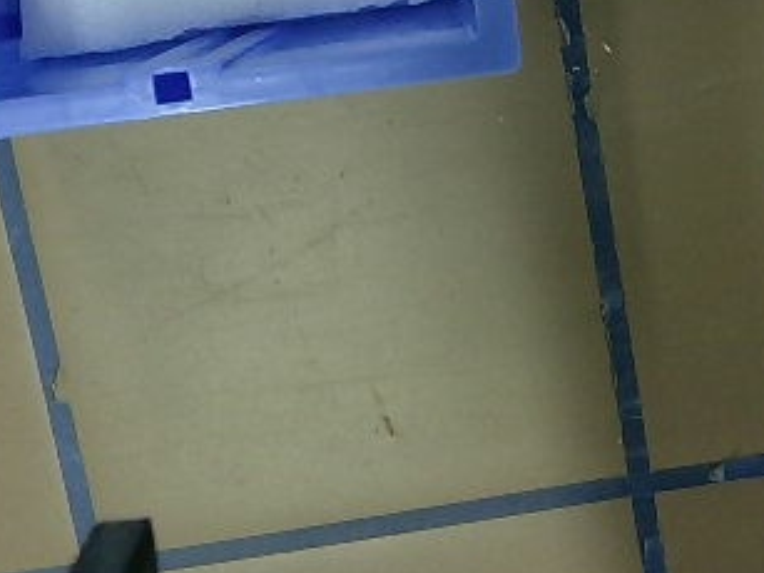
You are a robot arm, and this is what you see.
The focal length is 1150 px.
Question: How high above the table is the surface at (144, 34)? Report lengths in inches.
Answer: Approximately 1.2 inches.

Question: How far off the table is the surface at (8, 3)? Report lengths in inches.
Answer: Approximately 1.0 inches.

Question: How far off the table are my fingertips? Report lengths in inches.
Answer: Approximately 12.5 inches.

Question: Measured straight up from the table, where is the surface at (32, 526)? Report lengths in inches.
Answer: Approximately 0.0 inches.

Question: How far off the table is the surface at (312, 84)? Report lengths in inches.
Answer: Approximately 5.6 inches.

